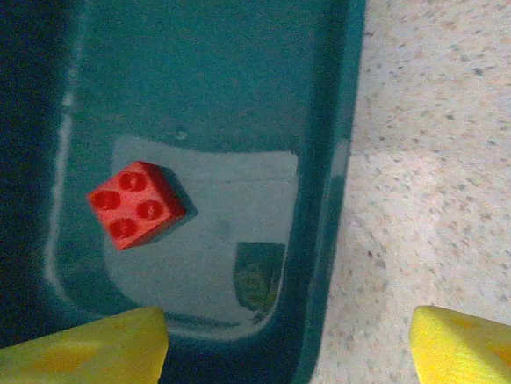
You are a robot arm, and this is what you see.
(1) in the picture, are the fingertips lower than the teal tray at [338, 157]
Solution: Yes
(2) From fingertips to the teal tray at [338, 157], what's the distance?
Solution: About 5.2 cm
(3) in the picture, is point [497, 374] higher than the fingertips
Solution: No
